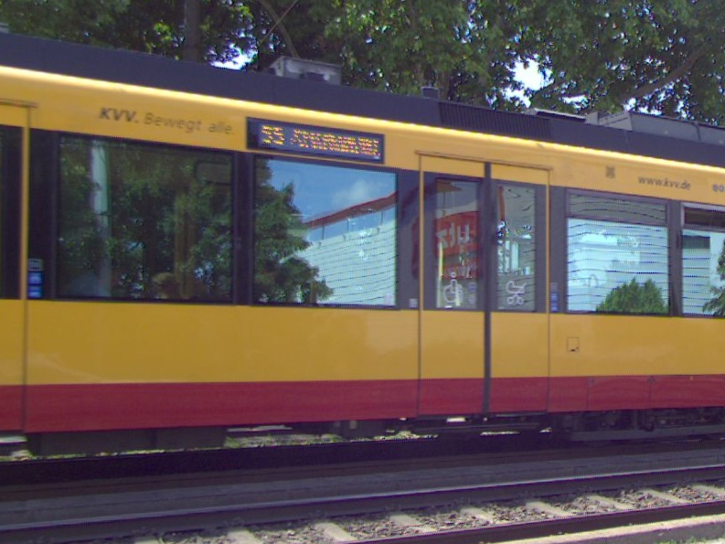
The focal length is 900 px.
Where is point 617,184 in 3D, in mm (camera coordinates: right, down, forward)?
(2903, -972, 10010)

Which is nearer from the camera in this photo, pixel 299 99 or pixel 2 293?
pixel 2 293

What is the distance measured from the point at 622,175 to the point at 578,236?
0.99 meters

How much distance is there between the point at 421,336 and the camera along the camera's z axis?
29.3 ft

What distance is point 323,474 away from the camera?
834 centimetres

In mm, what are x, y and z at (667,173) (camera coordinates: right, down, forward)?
(3589, -1129, 10283)

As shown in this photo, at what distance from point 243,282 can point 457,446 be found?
160 inches

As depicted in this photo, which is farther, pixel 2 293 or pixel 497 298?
pixel 497 298

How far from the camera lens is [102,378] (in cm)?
781

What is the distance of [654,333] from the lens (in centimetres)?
1008

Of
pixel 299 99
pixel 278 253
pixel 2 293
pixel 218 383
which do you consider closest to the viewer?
pixel 2 293

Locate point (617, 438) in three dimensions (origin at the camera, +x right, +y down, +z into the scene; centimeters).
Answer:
(305, 191, 1042)

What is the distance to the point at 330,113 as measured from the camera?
876 cm

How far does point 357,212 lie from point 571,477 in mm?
3208

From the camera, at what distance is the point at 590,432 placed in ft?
39.4

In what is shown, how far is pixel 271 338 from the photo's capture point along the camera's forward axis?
27.4 feet

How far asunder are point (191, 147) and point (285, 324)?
169cm

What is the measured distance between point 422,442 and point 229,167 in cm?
390

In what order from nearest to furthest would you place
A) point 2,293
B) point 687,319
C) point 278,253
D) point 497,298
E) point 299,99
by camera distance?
point 2,293, point 299,99, point 497,298, point 687,319, point 278,253

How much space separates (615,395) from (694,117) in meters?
3.72

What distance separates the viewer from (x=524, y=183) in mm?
9586

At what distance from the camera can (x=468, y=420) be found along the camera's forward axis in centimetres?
932

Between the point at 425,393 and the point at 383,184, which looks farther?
the point at 383,184
